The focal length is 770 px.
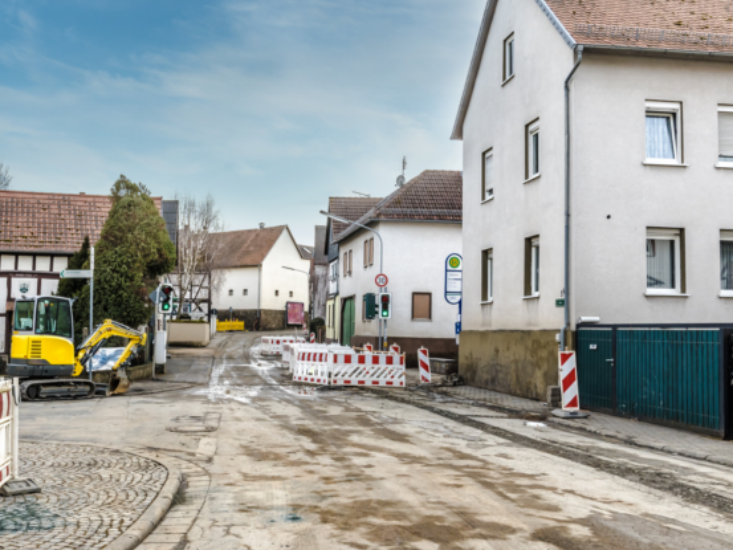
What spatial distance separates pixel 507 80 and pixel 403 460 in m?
15.0

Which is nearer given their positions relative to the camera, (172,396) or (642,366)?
(642,366)

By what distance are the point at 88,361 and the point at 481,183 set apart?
1241 centimetres

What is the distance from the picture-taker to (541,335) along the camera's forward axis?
18.5 meters

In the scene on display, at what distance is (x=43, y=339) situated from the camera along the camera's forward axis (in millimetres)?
18851

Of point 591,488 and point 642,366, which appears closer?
point 591,488

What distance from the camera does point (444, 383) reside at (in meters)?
23.2

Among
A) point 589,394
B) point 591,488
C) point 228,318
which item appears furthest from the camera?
point 228,318

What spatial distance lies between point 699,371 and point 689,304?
18.5 ft

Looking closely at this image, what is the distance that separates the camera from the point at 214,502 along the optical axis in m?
6.90

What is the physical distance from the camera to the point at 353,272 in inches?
1610

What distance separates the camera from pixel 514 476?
8469 millimetres

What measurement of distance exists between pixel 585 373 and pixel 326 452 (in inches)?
344

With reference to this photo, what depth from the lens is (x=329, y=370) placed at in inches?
883

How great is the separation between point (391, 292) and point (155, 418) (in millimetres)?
21974

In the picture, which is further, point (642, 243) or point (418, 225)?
point (418, 225)

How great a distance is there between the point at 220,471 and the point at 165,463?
720 millimetres

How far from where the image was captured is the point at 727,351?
12.5 m

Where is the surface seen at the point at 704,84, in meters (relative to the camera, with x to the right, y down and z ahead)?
(7.87, -4.45, 18.83)

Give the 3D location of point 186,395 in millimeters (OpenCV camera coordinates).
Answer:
(-4528, 3030, 19042)

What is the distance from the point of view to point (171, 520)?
6238mm

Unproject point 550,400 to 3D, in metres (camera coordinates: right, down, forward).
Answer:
(3.98, 2.74, 17.03)

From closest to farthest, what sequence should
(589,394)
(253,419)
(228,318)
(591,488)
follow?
(591,488) → (253,419) → (589,394) → (228,318)
